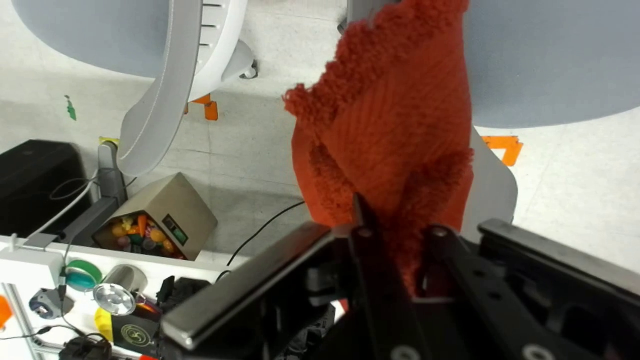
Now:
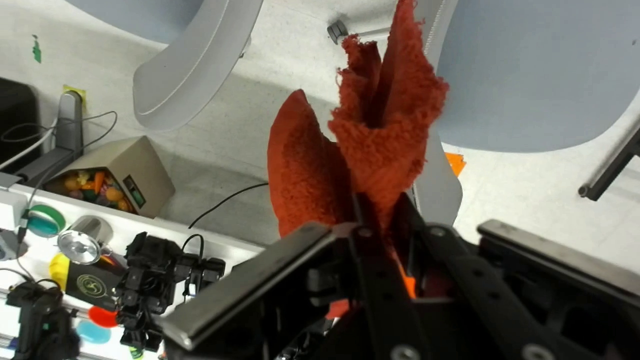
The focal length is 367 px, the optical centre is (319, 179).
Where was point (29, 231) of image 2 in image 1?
[69, 287]
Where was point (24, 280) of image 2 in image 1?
[76, 334]
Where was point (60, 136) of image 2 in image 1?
[103, 185]
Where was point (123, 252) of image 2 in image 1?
[155, 299]
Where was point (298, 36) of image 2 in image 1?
[310, 42]
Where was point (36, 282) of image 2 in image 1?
[86, 336]
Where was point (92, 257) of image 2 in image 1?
[126, 308]
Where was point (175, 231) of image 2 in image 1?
[206, 269]
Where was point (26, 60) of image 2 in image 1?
[64, 120]
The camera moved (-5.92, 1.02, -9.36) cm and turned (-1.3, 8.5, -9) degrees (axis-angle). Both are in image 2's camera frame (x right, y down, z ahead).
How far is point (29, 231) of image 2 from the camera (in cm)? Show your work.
Match in image 1: (69, 287)
Lens distortion: small
With the camera's turn undone = (69, 287) rotated by (1.3, -8.5, 9) degrees = (-34, 241)
Disparity in x = -34 - 29 = -63 px
Pixels from centre = -34 - 319 = -353 px
Depth = (focal length * move right - pixels from centre * move ahead) / disparity = (367 * (-5.92) - (-353) * (-9.36)) / (-63) = (-2172.64 - 3304.08) / (-63) = -5476.72 / (-63) = 86.9 cm
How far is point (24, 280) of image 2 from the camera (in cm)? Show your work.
Match in image 1: (76, 334)
Lens distortion: small
With the camera's turn undone = (76, 334) rotated by (1.3, -8.5, 9) degrees = (-33, 294)
Disparity in x = -33 - 24 = -57 px
Pixels from centre = -33 - 319 = -352 px
Depth = (focal length * move right - pixels from centre * move ahead) / disparity = (367 * (-5.92) - (-352) * (-9.36)) / (-57) = (-2172.64 - 3294.72) / (-57) = -5467.36 / (-57) = 95.9 cm
